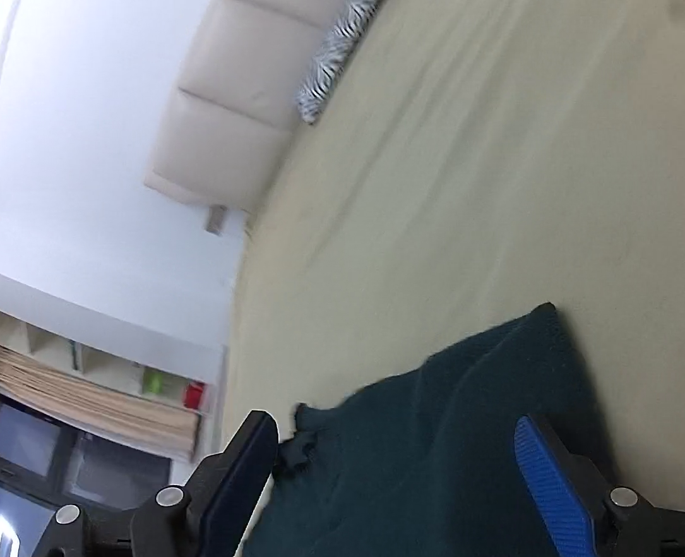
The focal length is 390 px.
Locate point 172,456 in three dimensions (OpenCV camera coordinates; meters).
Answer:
(-1.050, 1.010, 2.030)

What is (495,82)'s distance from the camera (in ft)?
0.667

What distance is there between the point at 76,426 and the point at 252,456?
8.311 feet

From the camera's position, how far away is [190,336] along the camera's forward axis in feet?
5.983

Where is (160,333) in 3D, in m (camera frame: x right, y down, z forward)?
(-0.887, 0.240, 1.756)

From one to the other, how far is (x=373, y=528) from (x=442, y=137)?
23.8 centimetres

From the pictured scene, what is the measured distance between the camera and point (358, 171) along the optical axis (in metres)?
0.407

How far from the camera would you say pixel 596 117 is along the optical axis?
0.406ft

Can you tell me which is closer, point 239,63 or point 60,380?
point 239,63

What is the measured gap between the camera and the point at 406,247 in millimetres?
242

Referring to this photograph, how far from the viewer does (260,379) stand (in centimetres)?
51.1

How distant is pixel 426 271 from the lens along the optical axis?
0.209 metres

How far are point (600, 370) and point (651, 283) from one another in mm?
30

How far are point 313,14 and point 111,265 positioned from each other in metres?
1.516

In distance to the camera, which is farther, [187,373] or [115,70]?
[187,373]

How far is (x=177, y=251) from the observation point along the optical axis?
184.9cm

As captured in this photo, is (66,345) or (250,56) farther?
(66,345)
